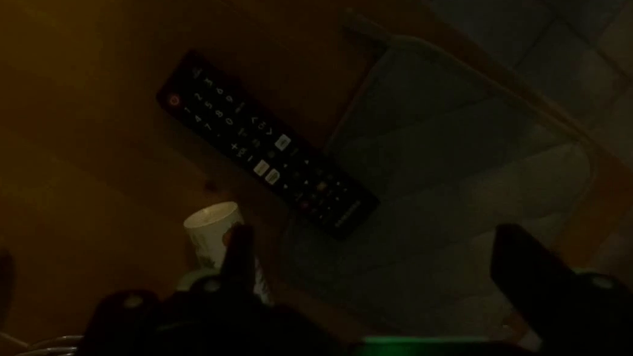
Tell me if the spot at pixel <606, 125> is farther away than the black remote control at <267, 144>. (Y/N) Y
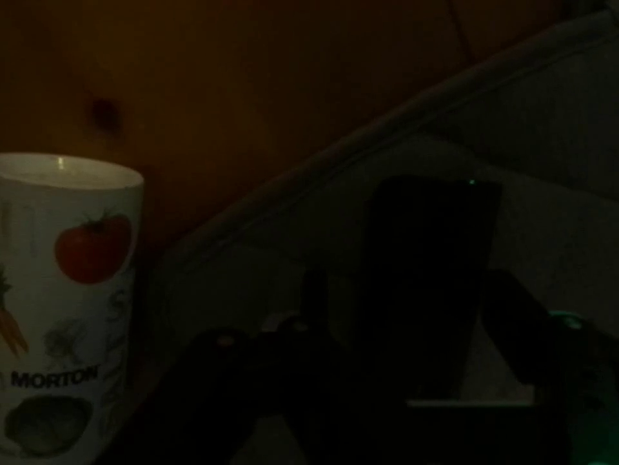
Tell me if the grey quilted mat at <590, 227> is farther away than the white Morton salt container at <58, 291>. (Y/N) Y
